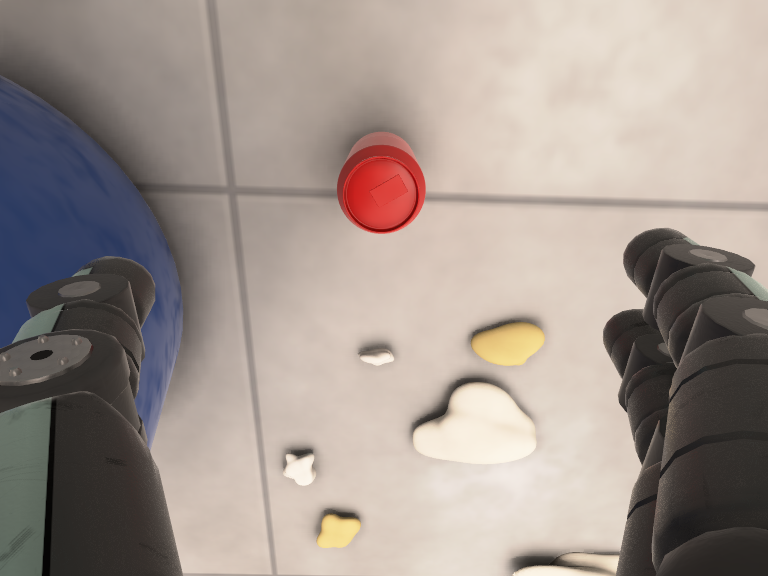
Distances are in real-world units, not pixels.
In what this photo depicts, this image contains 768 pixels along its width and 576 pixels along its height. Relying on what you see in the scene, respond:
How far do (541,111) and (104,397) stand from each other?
0.423 meters

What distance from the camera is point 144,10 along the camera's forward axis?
1.228ft

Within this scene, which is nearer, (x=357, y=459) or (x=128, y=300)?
(x=128, y=300)

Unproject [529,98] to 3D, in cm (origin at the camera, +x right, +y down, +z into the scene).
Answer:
(13.4, -17.4, 40.4)

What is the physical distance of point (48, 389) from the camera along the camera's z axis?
3.09 inches

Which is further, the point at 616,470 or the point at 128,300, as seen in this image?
the point at 616,470

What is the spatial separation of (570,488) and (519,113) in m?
0.502

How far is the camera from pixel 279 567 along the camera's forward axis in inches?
26.72

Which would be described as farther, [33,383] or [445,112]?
[445,112]

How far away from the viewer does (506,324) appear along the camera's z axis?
49.3 centimetres

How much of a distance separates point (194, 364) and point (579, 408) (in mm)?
476

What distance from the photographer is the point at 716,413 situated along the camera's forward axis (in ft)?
0.204

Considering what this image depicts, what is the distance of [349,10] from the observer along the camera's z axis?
1.230 feet

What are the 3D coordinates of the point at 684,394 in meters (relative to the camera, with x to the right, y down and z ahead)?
(0.050, 0.018, 0.073)

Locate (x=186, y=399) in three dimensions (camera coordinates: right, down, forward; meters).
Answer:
(-0.244, 0.138, 0.545)

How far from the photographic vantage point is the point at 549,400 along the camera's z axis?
54.7 cm

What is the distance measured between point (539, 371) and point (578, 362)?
0.046 metres

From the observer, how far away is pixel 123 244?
341 mm

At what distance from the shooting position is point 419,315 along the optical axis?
0.497 m

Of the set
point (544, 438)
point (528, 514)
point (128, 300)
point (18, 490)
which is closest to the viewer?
point (18, 490)

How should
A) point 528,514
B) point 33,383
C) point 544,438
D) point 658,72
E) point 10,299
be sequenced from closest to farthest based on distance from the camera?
point 33,383 < point 10,299 < point 658,72 < point 544,438 < point 528,514

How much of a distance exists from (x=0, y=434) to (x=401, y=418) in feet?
1.693

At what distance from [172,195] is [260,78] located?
145mm
